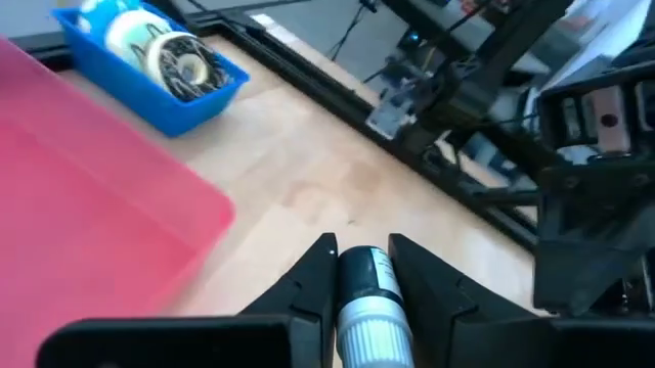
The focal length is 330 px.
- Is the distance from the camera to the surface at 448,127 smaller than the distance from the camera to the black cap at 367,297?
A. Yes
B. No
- B. No
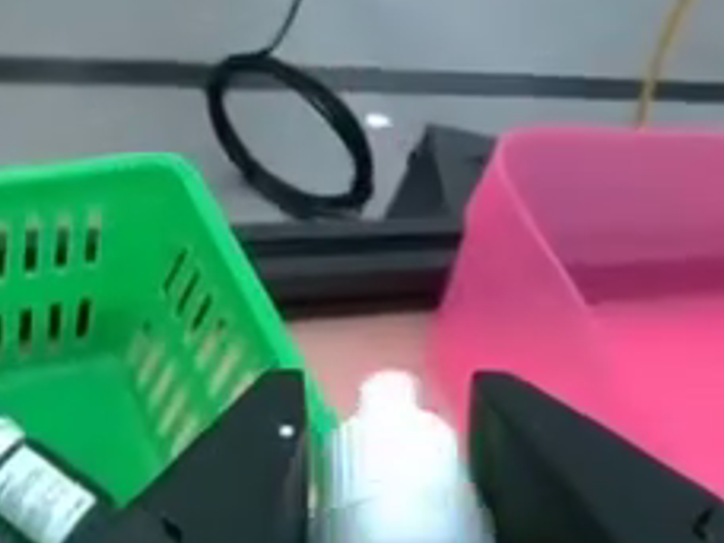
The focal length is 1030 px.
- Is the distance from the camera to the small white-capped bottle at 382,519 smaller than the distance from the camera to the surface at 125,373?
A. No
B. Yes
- B. Yes
